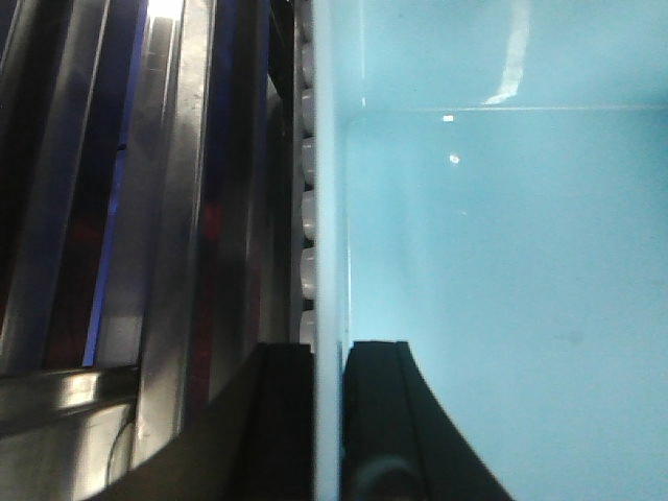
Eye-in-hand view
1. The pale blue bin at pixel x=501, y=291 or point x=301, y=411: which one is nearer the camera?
Point x=301, y=411.
